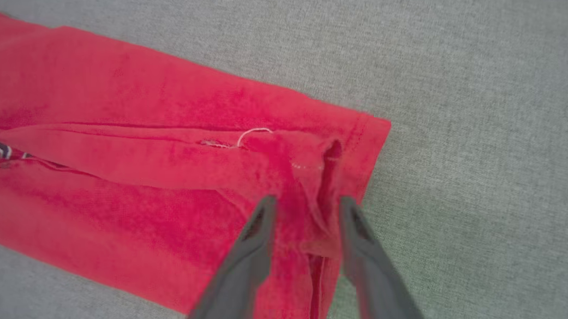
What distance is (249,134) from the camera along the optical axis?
145 millimetres

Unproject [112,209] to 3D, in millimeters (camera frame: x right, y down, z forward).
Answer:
(-96, 28, 157)

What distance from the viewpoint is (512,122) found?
0.462ft

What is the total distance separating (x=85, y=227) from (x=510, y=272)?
22.8 centimetres

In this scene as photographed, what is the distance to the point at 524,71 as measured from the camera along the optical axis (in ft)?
0.479

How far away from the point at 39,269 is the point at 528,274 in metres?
0.294

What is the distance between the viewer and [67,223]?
0.520 ft

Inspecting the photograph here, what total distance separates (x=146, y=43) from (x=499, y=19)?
0.233 m

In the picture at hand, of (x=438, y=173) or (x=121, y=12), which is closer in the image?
(x=438, y=173)

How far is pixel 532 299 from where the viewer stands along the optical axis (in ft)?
0.407

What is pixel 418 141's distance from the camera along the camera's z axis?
0.148 meters

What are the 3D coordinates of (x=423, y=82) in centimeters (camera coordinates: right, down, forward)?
(8.3, -4.6, 15.4)

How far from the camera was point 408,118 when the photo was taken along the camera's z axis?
151mm

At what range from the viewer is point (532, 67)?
146mm

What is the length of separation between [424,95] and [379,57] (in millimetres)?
36

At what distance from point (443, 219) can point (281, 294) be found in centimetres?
9.3

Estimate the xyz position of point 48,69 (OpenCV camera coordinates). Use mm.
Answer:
(-148, -57, 174)

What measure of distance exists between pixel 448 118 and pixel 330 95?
6.9 cm

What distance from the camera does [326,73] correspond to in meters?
0.165

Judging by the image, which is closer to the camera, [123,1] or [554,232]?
[554,232]

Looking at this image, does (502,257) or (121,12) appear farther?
(121,12)
